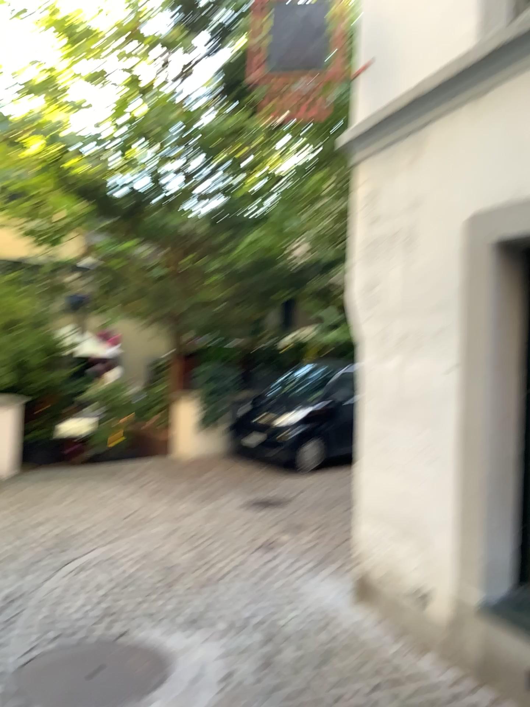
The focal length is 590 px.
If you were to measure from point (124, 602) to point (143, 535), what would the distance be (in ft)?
4.24

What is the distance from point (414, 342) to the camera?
322cm

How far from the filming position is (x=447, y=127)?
3.02 m

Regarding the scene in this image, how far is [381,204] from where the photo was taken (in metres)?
3.57

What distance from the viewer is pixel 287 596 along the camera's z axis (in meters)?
3.59

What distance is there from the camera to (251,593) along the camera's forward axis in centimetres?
364

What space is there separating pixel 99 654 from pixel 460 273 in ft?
8.42

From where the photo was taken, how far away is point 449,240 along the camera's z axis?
2.95 meters

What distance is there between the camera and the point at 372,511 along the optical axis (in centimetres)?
354

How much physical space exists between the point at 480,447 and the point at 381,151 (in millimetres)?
1878

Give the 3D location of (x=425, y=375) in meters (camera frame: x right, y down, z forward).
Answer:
(0.85, 0.16, 3.11)

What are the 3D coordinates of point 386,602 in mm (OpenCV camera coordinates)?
(700, 1463, 3369)

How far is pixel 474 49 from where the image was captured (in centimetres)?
271

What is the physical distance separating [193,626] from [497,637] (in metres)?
1.55

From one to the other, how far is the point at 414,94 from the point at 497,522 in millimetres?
2221

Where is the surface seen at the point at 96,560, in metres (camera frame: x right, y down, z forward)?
(-1.20, 1.54, 4.24)

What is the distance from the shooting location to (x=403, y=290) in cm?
333

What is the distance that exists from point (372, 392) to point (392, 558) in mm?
948
